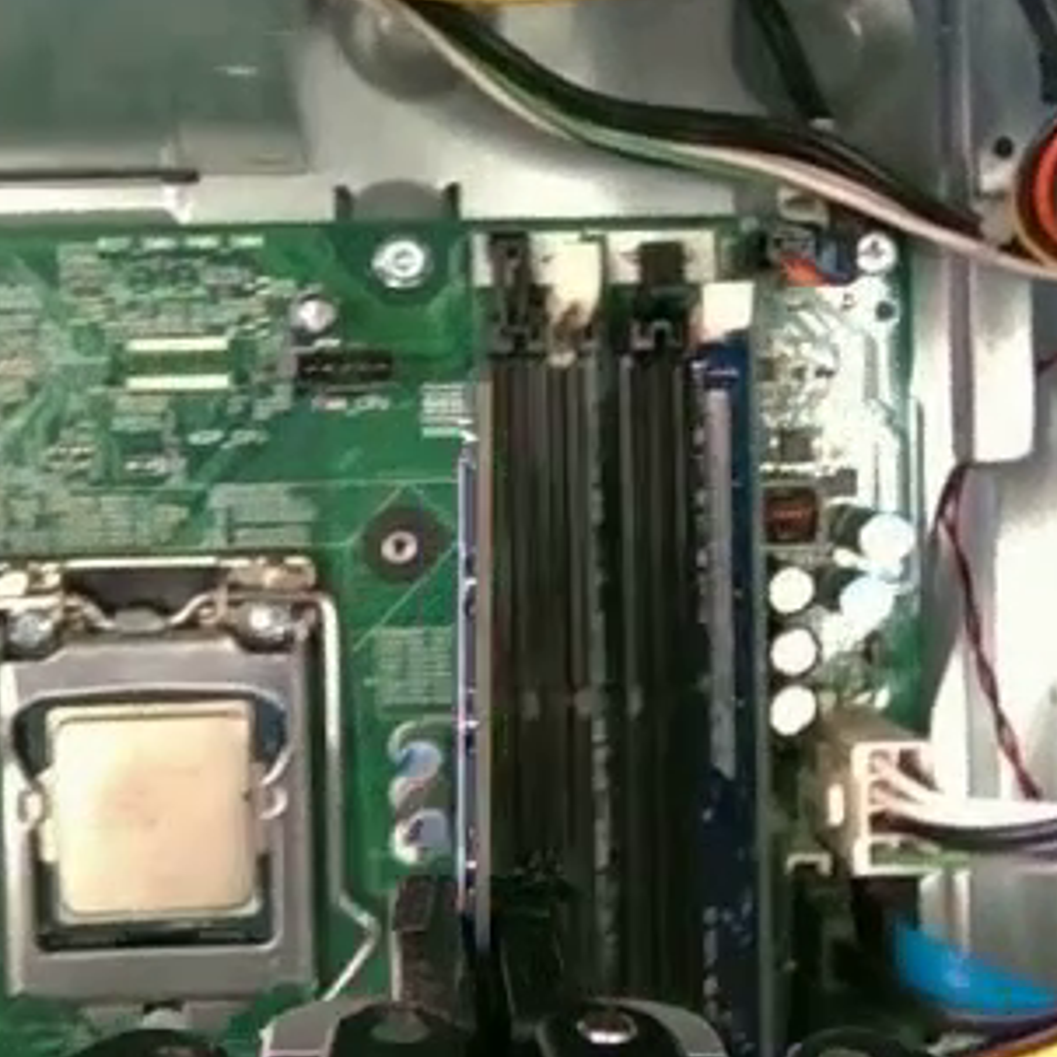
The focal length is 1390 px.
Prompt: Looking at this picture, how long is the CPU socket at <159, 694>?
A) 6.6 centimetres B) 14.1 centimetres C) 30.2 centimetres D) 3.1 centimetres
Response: A

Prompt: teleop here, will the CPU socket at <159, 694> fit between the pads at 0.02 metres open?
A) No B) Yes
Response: A

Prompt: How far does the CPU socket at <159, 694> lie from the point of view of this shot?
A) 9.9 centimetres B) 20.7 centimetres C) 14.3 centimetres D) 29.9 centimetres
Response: B

